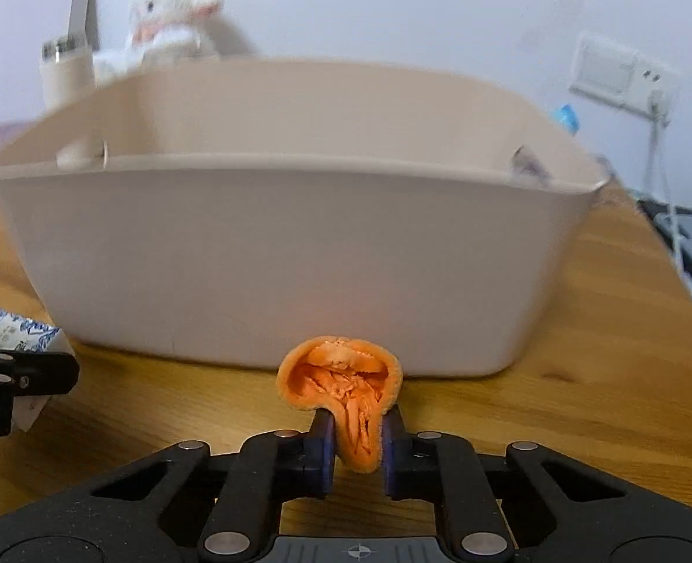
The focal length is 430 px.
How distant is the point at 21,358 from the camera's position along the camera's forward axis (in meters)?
0.13

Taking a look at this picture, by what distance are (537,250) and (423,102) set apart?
0.20 metres

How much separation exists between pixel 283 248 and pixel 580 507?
12.6cm

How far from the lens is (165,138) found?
1.076 feet

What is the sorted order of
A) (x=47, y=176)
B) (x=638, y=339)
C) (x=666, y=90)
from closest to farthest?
(x=47, y=176)
(x=638, y=339)
(x=666, y=90)

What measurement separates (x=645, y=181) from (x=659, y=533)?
0.71m

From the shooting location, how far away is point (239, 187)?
139 millimetres

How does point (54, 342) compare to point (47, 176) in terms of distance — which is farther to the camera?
point (54, 342)

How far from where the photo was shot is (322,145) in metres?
0.33

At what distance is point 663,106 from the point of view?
19.21 inches

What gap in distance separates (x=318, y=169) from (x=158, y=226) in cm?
6.5

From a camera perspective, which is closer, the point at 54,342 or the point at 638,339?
the point at 54,342

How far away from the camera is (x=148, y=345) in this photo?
0.20 meters

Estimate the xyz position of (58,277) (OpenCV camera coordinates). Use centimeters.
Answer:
(-13.8, -0.4, 17.6)

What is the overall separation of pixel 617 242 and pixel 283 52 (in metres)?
0.53

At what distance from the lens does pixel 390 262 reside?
0.16 metres

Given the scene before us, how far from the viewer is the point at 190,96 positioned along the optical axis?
0.31m

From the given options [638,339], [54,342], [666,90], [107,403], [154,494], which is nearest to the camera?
[154,494]

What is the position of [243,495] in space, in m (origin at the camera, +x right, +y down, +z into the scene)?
(-0.018, 0.037, 0.068)

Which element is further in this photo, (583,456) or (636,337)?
(636,337)

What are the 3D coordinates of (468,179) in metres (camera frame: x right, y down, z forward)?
(0.039, -0.033, 0.135)

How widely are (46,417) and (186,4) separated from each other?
1.804ft

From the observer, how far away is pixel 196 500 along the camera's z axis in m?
0.07
